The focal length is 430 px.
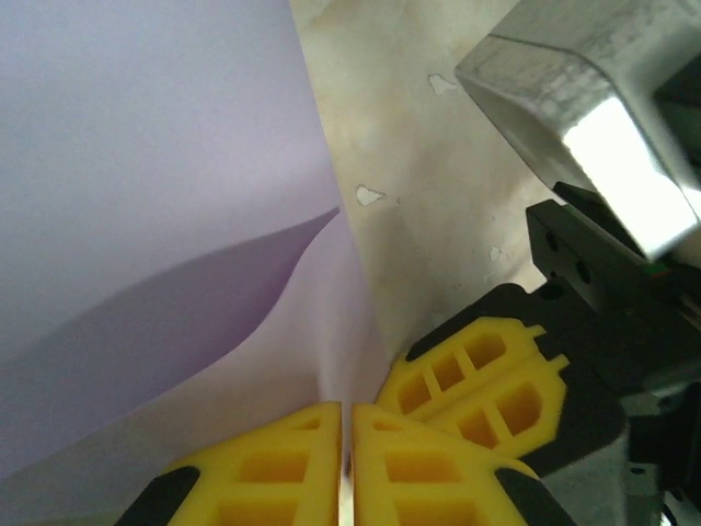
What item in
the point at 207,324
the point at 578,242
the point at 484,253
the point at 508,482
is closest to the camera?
the point at 508,482

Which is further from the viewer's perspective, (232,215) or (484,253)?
(484,253)

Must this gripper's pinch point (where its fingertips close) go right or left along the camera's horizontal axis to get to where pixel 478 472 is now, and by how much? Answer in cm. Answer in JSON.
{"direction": "right", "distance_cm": 1.9}

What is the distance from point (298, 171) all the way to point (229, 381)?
5.0 centimetres

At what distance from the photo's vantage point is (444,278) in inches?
5.98

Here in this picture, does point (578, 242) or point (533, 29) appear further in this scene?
point (578, 242)

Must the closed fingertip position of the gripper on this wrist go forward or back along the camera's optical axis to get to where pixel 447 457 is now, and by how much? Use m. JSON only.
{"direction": "back", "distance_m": 0.023}

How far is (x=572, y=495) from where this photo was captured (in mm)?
87

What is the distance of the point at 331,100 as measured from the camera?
0.355 ft

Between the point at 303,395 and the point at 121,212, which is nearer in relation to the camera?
the point at 121,212

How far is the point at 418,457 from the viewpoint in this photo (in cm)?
7.2

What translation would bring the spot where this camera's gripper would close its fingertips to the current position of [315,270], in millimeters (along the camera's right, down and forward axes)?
(-8, -33, 13)

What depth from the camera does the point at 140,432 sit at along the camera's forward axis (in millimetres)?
76

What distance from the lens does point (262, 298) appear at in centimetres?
9.7

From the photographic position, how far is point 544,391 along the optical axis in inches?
3.71

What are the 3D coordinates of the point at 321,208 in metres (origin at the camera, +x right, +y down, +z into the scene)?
(-0.005, -0.015, 0.108)

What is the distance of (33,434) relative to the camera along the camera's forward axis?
0.219ft

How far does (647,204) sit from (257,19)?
83mm

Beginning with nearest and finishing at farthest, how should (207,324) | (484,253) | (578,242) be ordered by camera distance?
(207,324), (578,242), (484,253)

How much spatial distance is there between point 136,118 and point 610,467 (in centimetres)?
11.1

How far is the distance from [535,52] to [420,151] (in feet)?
0.222

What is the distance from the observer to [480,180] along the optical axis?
16.6 cm

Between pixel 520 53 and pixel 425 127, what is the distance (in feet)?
0.215

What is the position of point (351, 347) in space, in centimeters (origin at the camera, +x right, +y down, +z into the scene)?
(0.2, 2.2, 11.7)

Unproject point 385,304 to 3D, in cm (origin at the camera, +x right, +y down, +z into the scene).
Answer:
(1.2, 1.1, 12.9)

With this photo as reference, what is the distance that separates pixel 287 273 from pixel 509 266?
0.408 feet

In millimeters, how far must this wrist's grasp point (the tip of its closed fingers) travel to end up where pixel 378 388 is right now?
36
